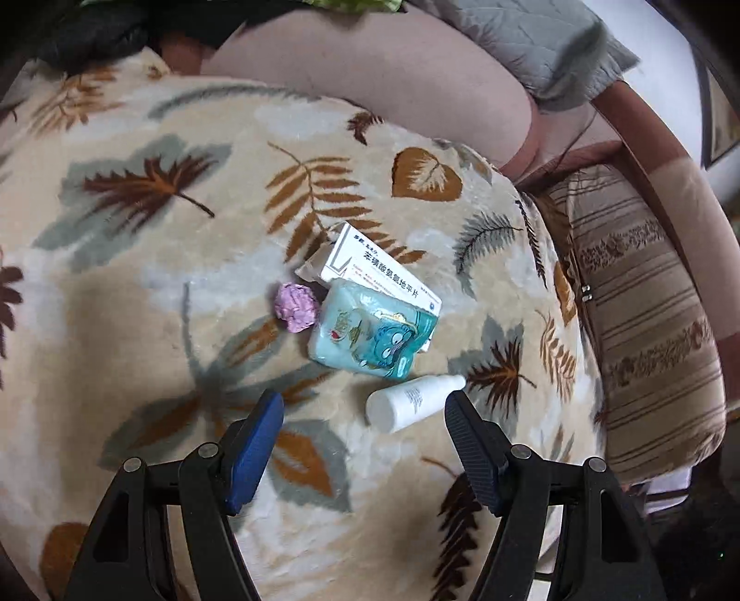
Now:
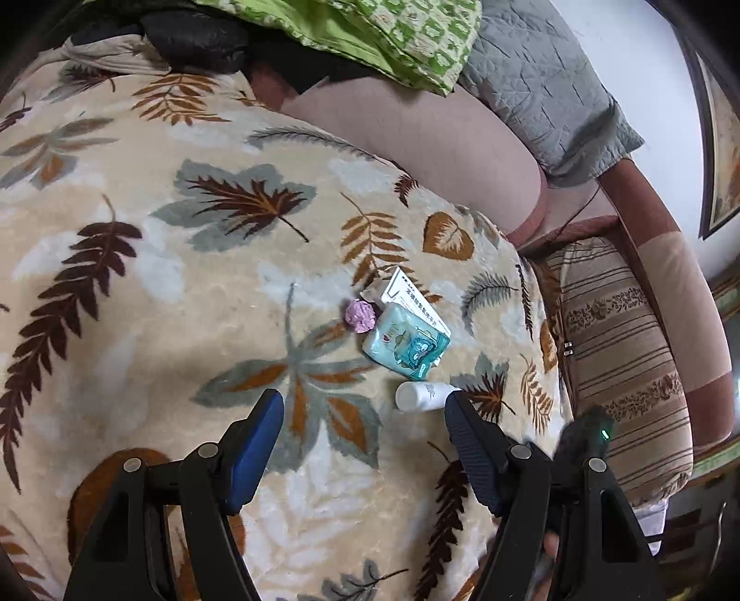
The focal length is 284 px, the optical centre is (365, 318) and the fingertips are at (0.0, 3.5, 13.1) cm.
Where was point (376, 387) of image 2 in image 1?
[336, 401]
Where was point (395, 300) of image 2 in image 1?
[344, 274]
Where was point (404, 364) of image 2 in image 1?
[372, 365]
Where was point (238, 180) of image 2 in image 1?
[128, 166]
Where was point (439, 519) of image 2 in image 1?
[445, 547]
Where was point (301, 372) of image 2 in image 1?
[220, 406]
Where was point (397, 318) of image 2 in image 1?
[345, 304]
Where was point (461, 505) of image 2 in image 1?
[474, 521]
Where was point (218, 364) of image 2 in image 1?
[114, 416]
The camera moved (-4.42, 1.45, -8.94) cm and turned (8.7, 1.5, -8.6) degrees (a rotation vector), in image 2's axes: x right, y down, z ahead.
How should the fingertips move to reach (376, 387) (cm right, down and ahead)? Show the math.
Match in image 1: (336, 401)
Lens distortion: small
With the camera's turn undone = (336, 401) rotated by (-8.7, -1.5, 8.6) degrees = (310, 444)
Disparity in x = 310 - 376 = -66 px
Pixels from centre = 310 - 365 = -55 px
Depth = (focal length * move right - pixels from centre * move ahead) / disparity = (284 * (-4.42) - (-55) * (-8.94)) / (-66) = (-1255.28 - 491.7) / (-66) = -1746.98 / (-66) = 26.5 cm
Right of the camera = (x - centre x) * depth / focal length = (376 - 365) * 26.5 / 284 = 1.0 cm
Down from the camera = (y - centre y) * depth / focal length = (387 - 318) * 26.5 / 284 = 6.4 cm
From the fingertips = (right, down, depth) - fingertips = (1.0, 6.4, 26.5) - (0.0, 3.5, 13.1) = (1.0, 2.9, 13.4) cm
Is that point where the fingertips would close? no
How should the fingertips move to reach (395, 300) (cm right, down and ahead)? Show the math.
Match in image 1: (344, 274)
Lens distortion: small
With the camera's turn undone = (344, 274) rotated by (-8.7, -1.5, 8.6) degrees = (340, 314)
Disparity in x = 340 - 395 = -55 px
Pixels from centre = 340 - 365 = -25 px
Depth = (focal length * move right - pixels from centre * move ahead) / disparity = (284 * (-4.42) - (-25) * (-8.94)) / (-55) = (-1255.28 - 223.5) / (-55) = -1478.78 / (-55) = 26.9 cm
Right of the camera = (x - centre x) * depth / focal length = (395 - 365) * 26.9 / 284 = 2.8 cm
Down from the camera = (y - centre y) * depth / focal length = (300 - 318) * 26.9 / 284 = -1.7 cm
From the fingertips = (right, down, depth) - fingertips = (2.8, -1.7, 26.9) - (0.0, 3.5, 13.1) = (2.8, -5.2, 13.8) cm
Is that point where the fingertips would close? no
